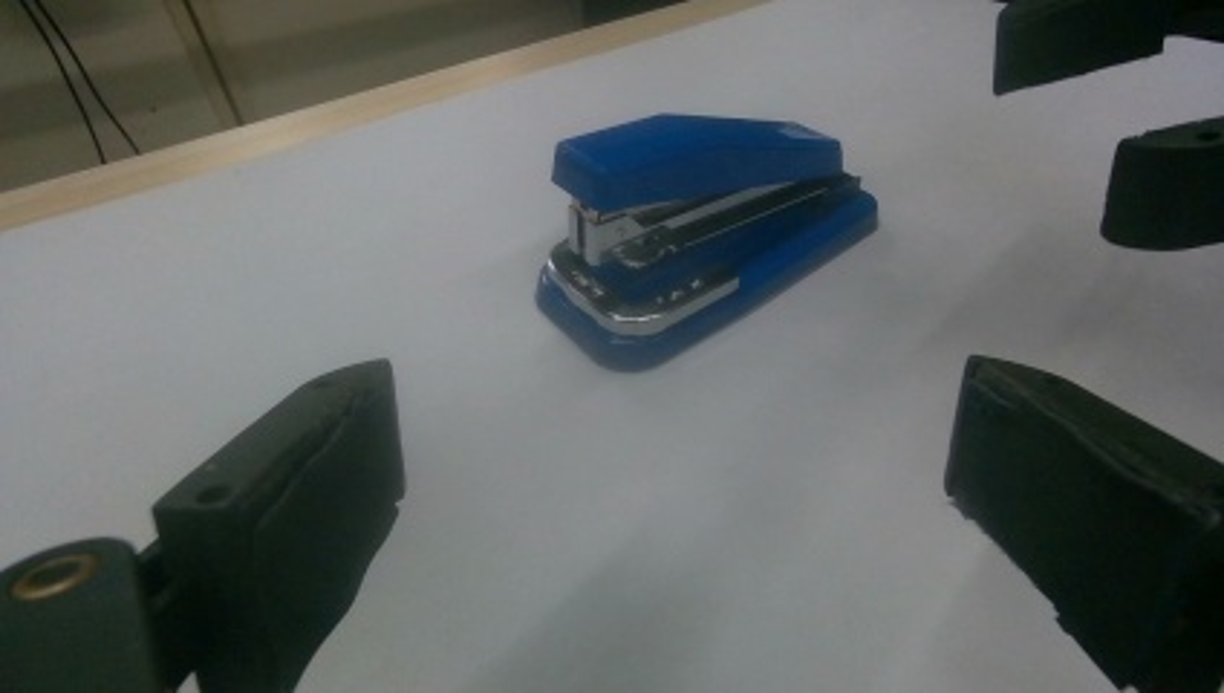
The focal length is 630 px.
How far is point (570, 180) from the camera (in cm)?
17.2
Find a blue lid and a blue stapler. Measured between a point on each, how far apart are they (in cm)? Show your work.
Blue lid: pixel (665, 157), depth ≈ 17.7 cm
Blue stapler: pixel (720, 203), depth ≈ 20.6 cm
Offset across the image ≈ 2.1 cm
Depth offset = 20.6 − 17.7 = 2.9 cm
Distance = √(offset across the image² + depth offset²) = √(2.1² + 2.9²) = 3.6 cm
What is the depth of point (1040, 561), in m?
0.076
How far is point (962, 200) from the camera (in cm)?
26.1
